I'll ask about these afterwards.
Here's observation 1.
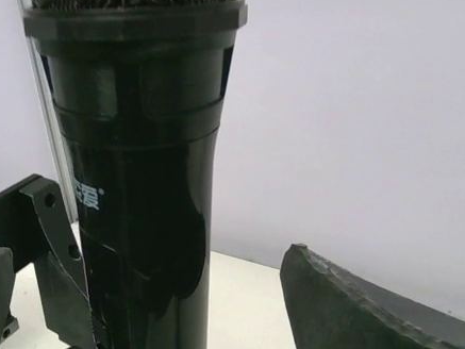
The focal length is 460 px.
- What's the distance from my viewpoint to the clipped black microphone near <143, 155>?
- The clipped black microphone near <143, 155> lies at roughly 0.10 m from the camera.
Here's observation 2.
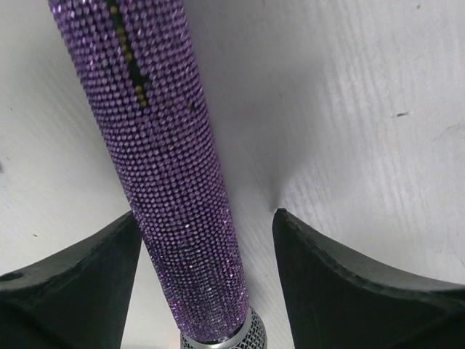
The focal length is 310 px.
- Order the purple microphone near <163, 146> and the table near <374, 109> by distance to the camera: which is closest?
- Weighing the purple microphone near <163, 146> against the table near <374, 109> for camera distance, the nearer is the purple microphone.
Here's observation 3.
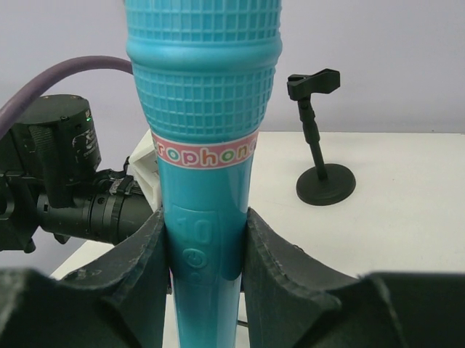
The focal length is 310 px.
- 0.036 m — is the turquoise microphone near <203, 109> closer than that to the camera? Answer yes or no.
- No
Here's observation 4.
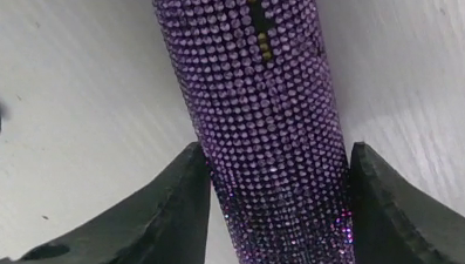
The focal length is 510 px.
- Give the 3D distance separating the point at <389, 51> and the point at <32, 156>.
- The distance of the point at <389, 51> from the point at <32, 156> is about 0.13 m.
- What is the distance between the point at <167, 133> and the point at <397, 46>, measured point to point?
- Between the point at <167, 133> and the point at <397, 46>, the distance is 0.08 m.
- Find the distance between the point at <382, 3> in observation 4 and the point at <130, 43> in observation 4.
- The distance of the point at <382, 3> in observation 4 from the point at <130, 43> in observation 4 is about 0.08 m.
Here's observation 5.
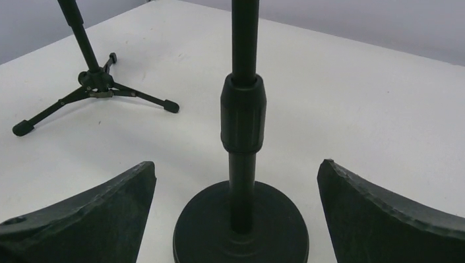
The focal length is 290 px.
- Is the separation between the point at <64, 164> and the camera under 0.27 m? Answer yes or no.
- No
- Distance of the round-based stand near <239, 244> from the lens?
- Along the camera's viewing axis, the round-based stand near <239, 244> is 0.25 m out.
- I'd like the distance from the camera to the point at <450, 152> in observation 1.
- From where the picture was taken, the point at <450, 152> in observation 1 is about 0.54 m away.
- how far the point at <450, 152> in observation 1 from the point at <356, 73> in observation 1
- Going straight from the point at <450, 152> in observation 1 to the point at <356, 73> in observation 1 covers 0.13 m.
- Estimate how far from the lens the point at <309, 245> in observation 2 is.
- The camera sees the point at <309, 245> in observation 2 at a depth of 0.10 m.
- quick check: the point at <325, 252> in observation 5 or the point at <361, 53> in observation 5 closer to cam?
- Between the point at <325, 252> in observation 5 and the point at <361, 53> in observation 5, the lens is nearest to the point at <325, 252> in observation 5.
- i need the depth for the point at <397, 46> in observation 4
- The point at <397, 46> in observation 4 sits 0.14 m from the camera.
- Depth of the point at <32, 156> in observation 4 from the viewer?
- The point at <32, 156> in observation 4 sits 0.19 m from the camera.
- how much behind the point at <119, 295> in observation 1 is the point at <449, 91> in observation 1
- Subtracting the depth of the point at <119, 295> in observation 1 from that of the point at <449, 91> in observation 1 gives 0.41 m.
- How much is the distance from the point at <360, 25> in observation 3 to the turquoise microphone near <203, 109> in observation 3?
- The point at <360, 25> in observation 3 and the turquoise microphone near <203, 109> in observation 3 sit about 0.64 m from each other.
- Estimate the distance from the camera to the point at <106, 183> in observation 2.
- Looking through the camera, the point at <106, 183> in observation 2 is about 0.16 m away.
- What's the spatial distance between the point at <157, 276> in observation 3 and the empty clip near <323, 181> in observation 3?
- The vector from the point at <157, 276> in observation 3 to the empty clip near <323, 181> in observation 3 has a length of 0.55 m.
